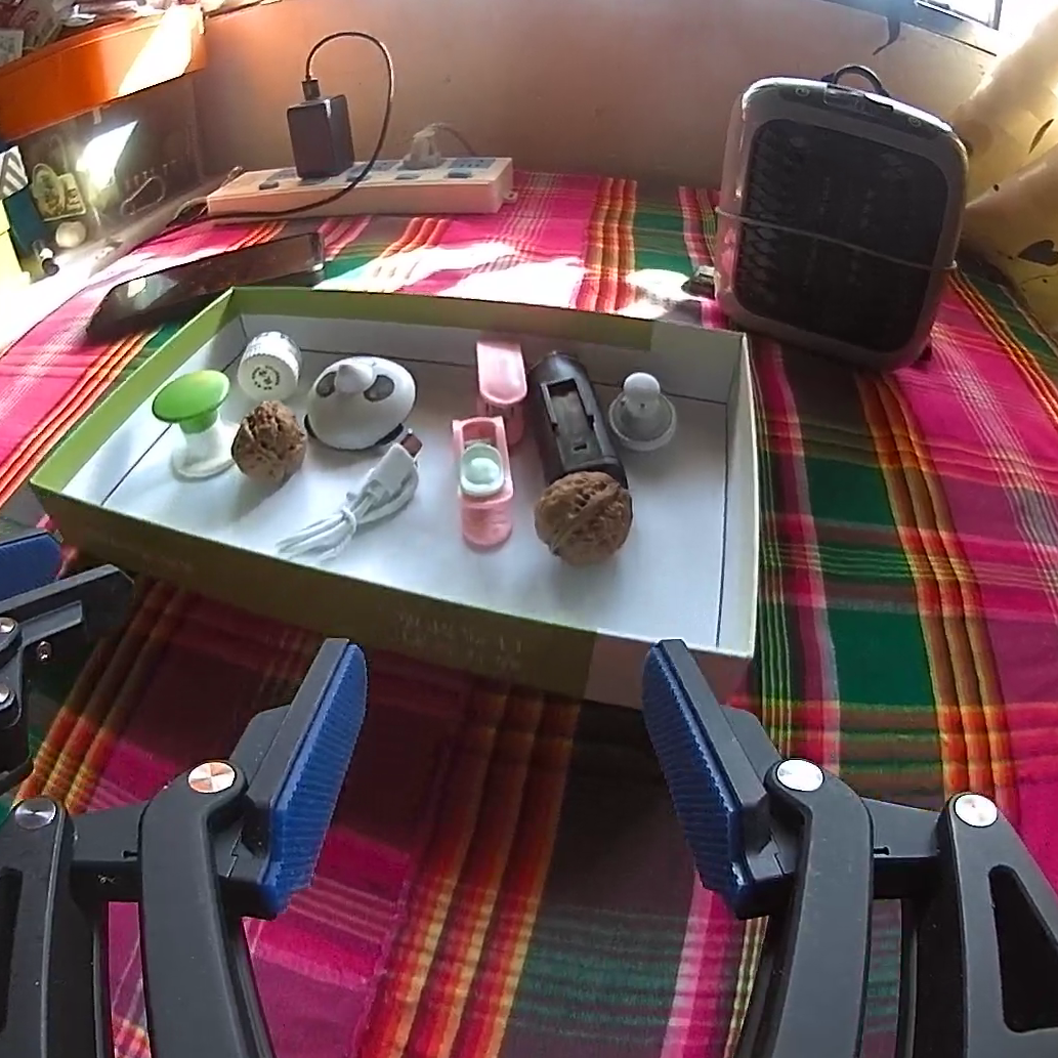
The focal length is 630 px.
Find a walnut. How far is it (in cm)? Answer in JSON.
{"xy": [585, 512], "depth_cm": 18.4}
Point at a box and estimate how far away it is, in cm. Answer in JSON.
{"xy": [209, 553], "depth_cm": 16.9}
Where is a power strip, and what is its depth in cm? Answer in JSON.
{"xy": [460, 183], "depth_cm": 41.8}
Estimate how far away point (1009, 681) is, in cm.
15.4
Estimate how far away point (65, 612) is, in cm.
12.9
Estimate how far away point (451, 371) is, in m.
0.28
